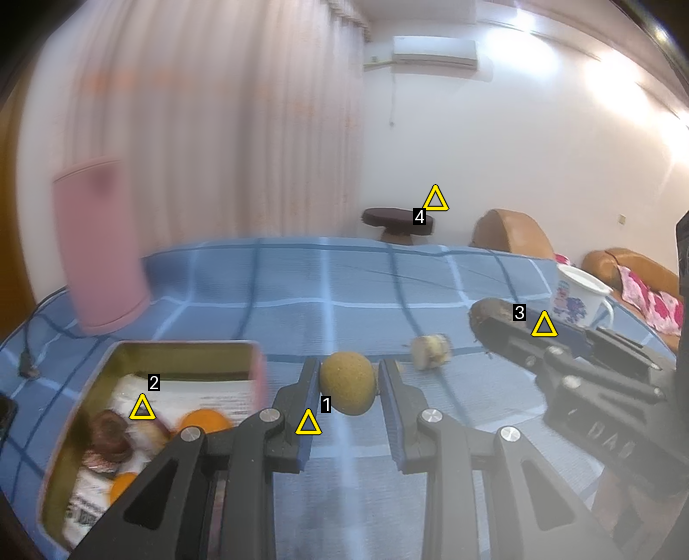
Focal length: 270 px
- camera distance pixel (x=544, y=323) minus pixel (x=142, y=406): -3.3 cm
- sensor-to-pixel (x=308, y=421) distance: 8.3 cm
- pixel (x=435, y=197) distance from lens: 232.0 cm
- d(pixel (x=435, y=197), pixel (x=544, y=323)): 250.2 cm
